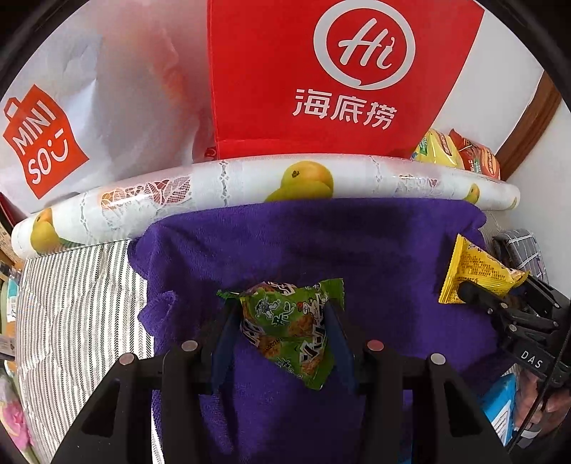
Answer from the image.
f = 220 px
How far back from the lens is the surface at <157, 410>? I need it in centimetres. 7.8 cm
what depth is the surface at <154, 371> at
I need it in centimetres. 6.3 cm
I want to know how far the surface at <103, 231> is from the camera. I need it in centimetres. 13.4 cm
how far is it the surface at <261, 90> to the surface at <332, 99>
I need it in centimetres. 5.9 cm
Please estimate how far the surface at <154, 371> lies from the surface at <203, 342>. I need it in centimetres. 2.4 cm
How far is the surface at <312, 137> away from the surface at <103, 231>? I need it in centimetres. 19.9 cm
